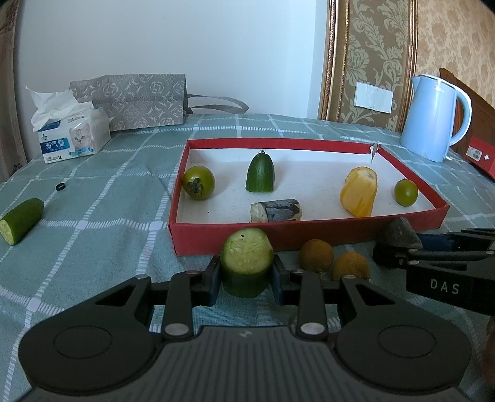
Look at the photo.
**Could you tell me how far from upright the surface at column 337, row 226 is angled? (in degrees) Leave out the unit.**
3

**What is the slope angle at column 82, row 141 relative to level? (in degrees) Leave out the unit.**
86

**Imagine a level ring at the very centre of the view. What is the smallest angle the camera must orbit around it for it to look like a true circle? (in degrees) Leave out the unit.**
57

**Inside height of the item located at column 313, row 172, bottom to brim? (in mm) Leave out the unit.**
32

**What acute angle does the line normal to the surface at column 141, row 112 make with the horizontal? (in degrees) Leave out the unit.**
26

